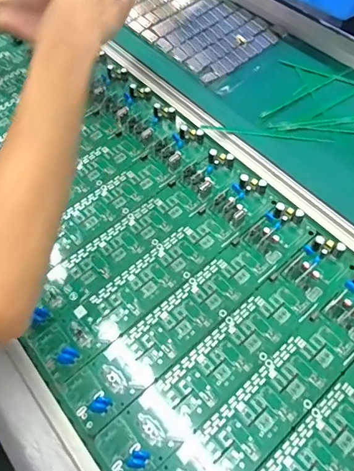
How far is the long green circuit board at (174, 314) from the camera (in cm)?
40.0
